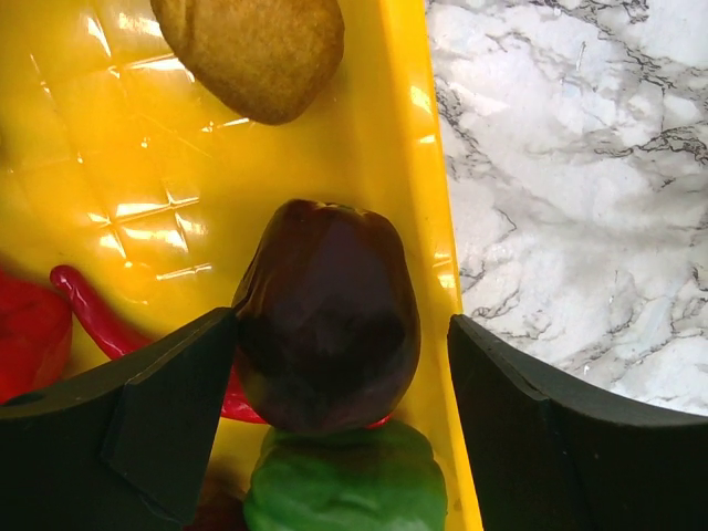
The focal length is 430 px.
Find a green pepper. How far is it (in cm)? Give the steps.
Position in the image: (362, 480)
Edges: (252, 475), (443, 475)
Apparent size = 443 - 252 = 191 px
Physical size: about 8.7 cm
Depth = focal length * physical size / apparent size = 430 * 8.7 / 191 = 19.6 cm
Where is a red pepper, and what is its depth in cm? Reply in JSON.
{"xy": [35, 315], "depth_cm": 16.4}
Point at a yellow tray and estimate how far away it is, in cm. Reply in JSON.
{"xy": [136, 183], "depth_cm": 17.4}
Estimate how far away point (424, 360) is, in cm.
18.2
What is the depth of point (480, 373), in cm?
10.8
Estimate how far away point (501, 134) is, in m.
0.194
